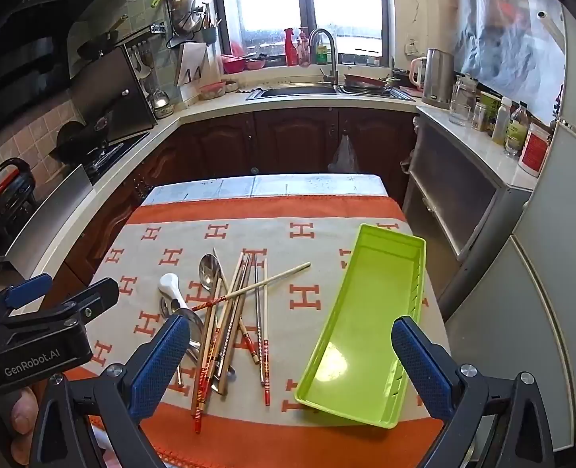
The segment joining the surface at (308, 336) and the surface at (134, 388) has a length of 28 cm.
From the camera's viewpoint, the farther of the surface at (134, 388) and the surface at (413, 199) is the surface at (413, 199).
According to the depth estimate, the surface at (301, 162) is 113 cm from the camera.
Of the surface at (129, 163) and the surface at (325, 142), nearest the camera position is the surface at (129, 163).
